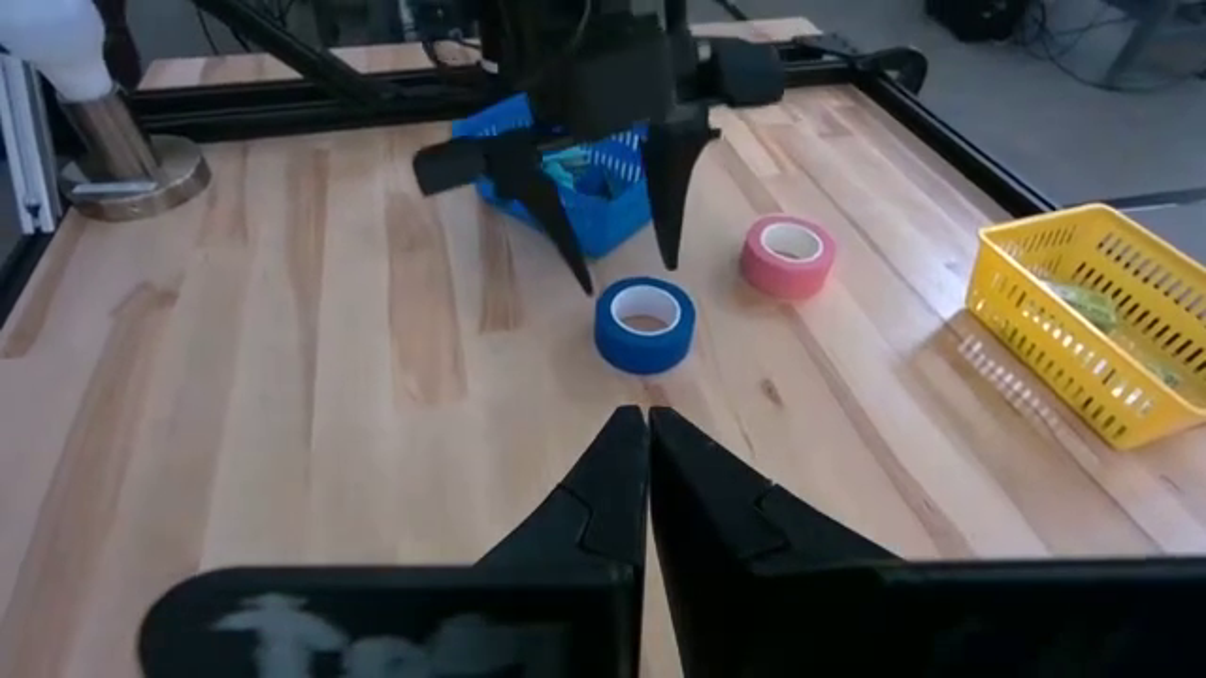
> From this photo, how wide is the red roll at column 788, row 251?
58 millimetres
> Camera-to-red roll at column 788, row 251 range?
443 millimetres
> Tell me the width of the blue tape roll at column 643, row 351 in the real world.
58 millimetres
